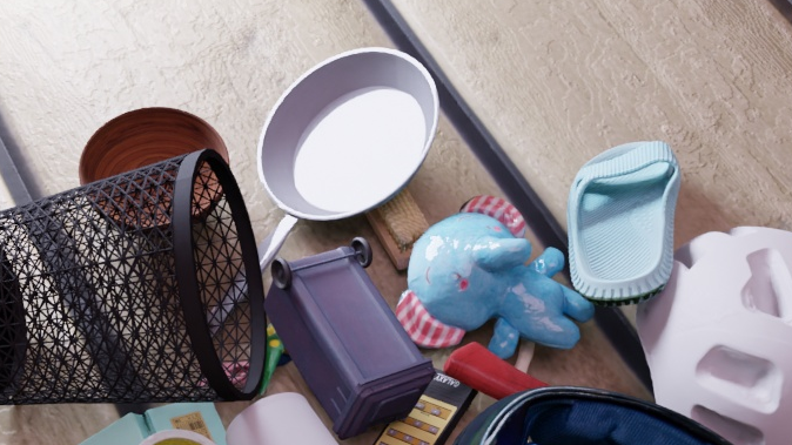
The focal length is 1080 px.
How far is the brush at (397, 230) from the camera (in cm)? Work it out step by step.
Opposite edges: (369, 211), (405, 270)
True span across the line of sight ≈ 7.1 cm
Span in the image = sqrt((405 - 369)^2 + (270 - 211)^2) = 69 px
Depth = focal length * true span / span in the image = 1080 * 7.1 / 69 = 111.1 cm
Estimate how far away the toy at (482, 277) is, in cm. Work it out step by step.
Opposite edges: (395, 307), (594, 307)
True span across the line of sight ≈ 18.6 cm
Span in the image = 594 - 395 = 199 px
Depth = focal length * true span / span in the image = 1080 * 18.6 / 199 = 100.9 cm
